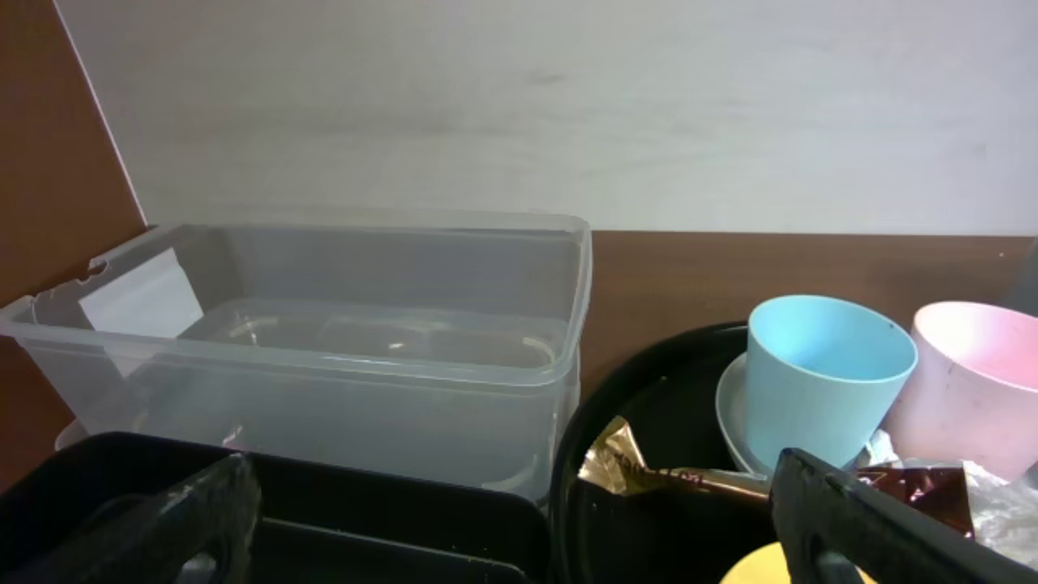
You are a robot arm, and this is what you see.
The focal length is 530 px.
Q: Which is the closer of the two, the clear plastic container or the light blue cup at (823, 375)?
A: The light blue cup
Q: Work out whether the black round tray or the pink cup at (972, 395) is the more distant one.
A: The black round tray
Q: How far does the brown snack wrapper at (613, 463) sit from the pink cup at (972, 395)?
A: ~174 millimetres
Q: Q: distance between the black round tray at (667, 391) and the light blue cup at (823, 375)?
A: ~104 millimetres
